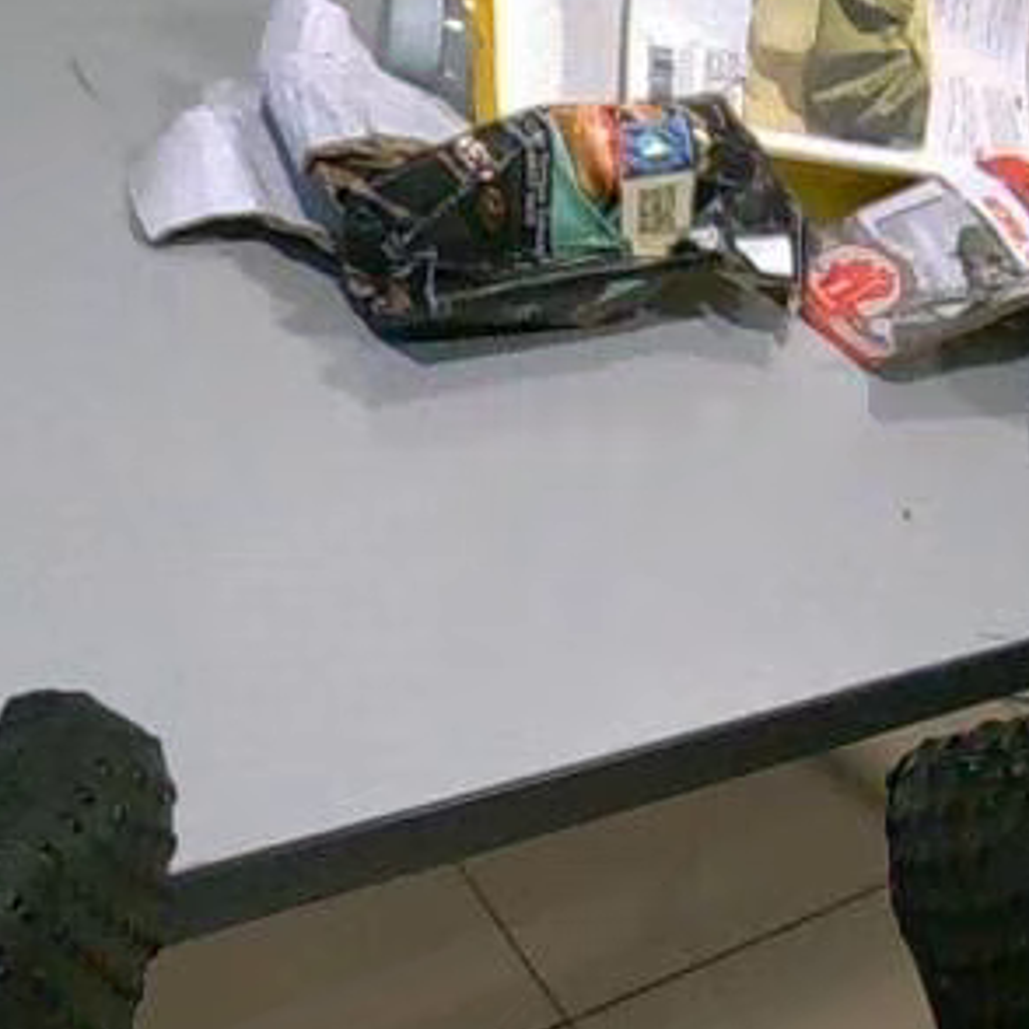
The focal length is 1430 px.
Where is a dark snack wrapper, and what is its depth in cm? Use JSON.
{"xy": [558, 211], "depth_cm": 31.3}
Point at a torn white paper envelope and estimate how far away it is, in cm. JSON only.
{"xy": [232, 155], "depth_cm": 33.9}
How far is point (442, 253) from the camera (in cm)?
30.1
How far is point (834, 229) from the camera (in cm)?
37.5
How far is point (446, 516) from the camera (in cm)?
27.0
